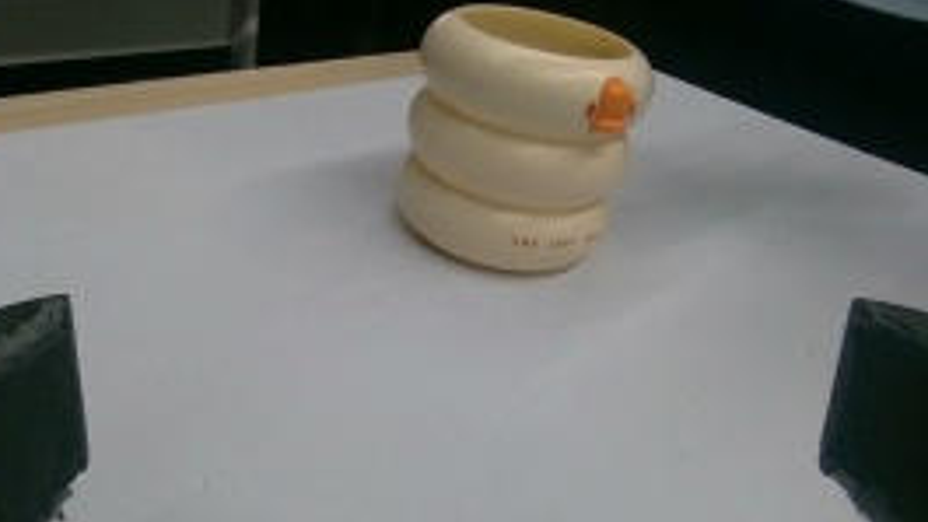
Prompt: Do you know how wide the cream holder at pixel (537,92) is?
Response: 3.7 in.

